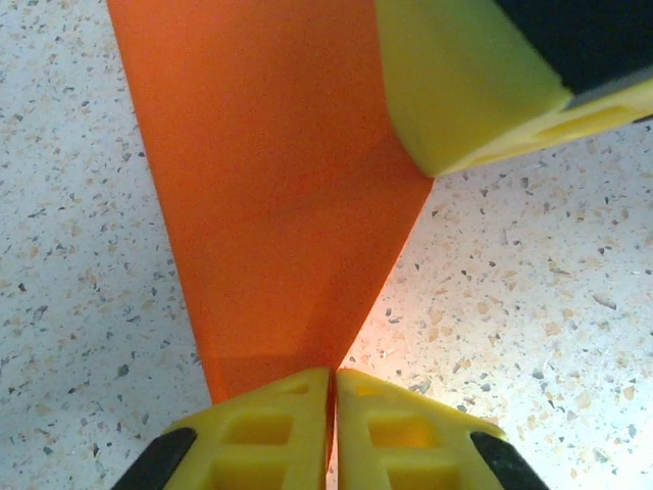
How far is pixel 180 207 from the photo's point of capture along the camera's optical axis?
132mm

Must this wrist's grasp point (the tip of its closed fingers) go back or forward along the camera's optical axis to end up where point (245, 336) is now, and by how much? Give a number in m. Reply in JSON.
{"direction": "forward", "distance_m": 0.024}

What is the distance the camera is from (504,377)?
0.107 meters

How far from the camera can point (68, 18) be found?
0.536ft

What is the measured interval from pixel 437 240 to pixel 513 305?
28mm

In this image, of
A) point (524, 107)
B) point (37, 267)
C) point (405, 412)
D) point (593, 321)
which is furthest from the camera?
point (37, 267)

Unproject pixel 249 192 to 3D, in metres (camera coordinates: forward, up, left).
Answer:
(0.129, 0.017, 0.025)

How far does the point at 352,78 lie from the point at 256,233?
6.4cm

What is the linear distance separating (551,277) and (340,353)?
6.4 cm

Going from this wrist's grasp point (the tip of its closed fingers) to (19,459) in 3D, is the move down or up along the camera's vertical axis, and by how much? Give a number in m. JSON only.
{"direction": "down", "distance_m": 0.030}

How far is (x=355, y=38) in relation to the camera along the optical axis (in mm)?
142

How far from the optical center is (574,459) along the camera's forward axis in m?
0.100

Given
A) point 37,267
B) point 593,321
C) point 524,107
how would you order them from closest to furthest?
1. point 524,107
2. point 593,321
3. point 37,267

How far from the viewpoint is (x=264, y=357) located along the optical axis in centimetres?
11.4

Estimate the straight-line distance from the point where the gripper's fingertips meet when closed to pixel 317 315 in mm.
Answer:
27

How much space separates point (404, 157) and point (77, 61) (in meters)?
0.135

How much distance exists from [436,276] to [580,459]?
58 millimetres

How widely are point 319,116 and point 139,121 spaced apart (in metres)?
0.067

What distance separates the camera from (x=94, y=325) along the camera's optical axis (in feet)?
0.413

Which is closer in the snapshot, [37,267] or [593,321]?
[593,321]

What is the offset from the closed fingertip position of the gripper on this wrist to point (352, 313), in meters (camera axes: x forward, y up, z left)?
(0.023, 0.014, -0.006)

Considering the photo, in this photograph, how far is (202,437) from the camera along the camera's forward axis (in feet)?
0.204

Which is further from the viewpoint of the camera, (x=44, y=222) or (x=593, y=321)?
(x=44, y=222)

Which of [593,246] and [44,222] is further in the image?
[44,222]

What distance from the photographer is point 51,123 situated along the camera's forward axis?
0.492ft

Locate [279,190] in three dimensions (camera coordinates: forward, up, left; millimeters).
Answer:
(128, 17, 15)

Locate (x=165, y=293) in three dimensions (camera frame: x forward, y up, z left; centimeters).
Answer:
(12.6, -1.6, 5.1)
